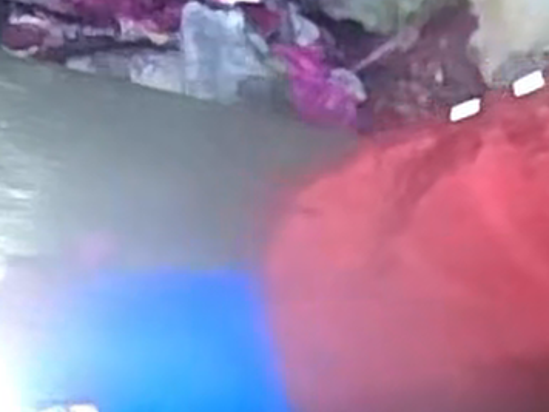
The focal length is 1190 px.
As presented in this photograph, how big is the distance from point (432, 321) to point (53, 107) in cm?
24.4

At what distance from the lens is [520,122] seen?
36.8 cm

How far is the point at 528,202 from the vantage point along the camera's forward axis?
0.35 meters

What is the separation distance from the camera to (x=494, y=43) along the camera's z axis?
1051mm

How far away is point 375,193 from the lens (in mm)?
378

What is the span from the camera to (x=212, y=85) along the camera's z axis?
639 mm

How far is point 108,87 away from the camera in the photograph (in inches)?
21.12

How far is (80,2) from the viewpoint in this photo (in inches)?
28.25

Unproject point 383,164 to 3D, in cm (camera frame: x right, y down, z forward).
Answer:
(3.4, -1.3, 38.4)

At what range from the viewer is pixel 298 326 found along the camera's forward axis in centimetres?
36.1

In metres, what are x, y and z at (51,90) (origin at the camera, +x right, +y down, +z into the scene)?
(-0.101, -0.053, 0.533)

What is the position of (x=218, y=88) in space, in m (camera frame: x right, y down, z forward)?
(-0.030, -0.063, 0.639)

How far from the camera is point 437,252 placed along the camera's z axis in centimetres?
35.5

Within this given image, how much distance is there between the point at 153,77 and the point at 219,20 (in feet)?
0.16
